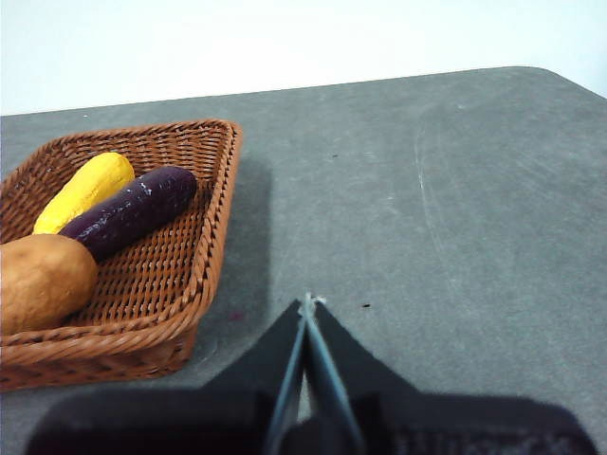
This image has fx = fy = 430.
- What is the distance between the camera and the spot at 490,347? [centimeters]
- 25.6 centimeters.
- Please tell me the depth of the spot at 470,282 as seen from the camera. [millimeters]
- 302 millimeters.
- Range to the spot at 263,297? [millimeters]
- 306 millimeters.
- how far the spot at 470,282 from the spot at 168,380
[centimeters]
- 20.9 centimeters.
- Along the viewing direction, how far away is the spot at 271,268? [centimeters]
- 33.1 centimeters.
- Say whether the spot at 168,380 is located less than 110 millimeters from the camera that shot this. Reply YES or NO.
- NO.
